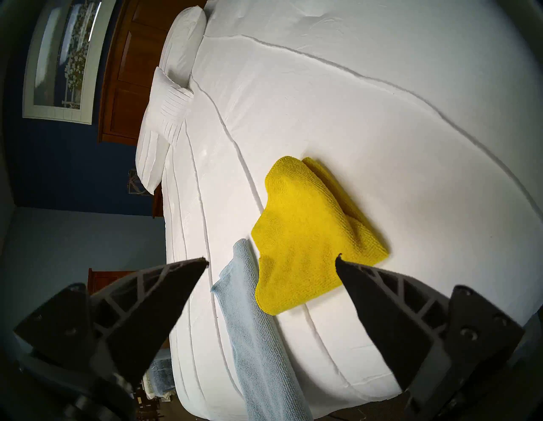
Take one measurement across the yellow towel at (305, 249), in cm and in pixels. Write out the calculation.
Real size ≈ 13.2 cm
Edge pixels: (265, 182), (330, 290)
Size in the image = √((330 - 265)² + (290 - 182)²) = 126 px
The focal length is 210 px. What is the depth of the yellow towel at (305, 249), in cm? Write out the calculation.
Depth = focal length · real size / size in the image = 210 · 13.2 / 126 = 22.0 cm
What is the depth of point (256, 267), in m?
0.308
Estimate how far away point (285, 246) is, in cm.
23.3
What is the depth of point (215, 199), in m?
0.525
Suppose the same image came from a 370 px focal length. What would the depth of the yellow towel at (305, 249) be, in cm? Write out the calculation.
Depth = focal length · real size / size in the image = 370 · 13.2 / 126 = 38.8 cm
